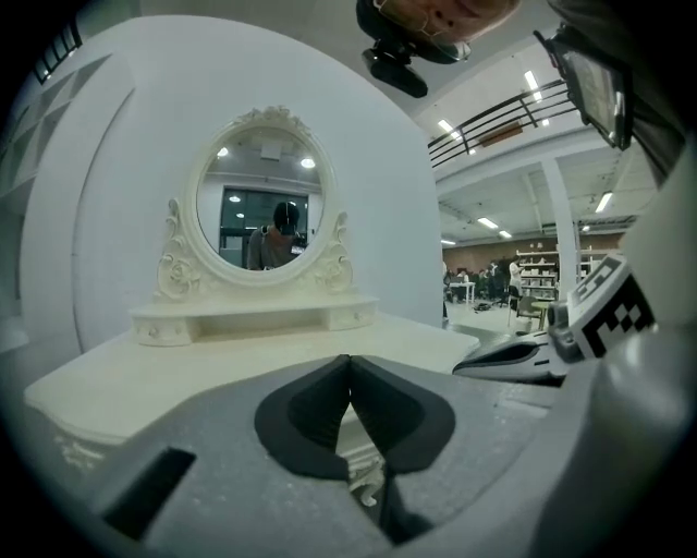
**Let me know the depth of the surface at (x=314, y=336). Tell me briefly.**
Somewhere near 0.436 meters.

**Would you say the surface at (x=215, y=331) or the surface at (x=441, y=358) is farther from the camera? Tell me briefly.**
The farther one is the surface at (x=215, y=331).

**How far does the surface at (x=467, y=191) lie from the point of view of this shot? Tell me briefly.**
2.744 meters, roughly.

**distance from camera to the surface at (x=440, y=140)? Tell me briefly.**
The camera is 2.799 meters from the surface at (x=440, y=140).

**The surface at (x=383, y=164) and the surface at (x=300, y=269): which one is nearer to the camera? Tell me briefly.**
I'd say the surface at (x=300, y=269).

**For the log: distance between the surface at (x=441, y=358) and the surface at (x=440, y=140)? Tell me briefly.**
Looks like 4.538 meters.

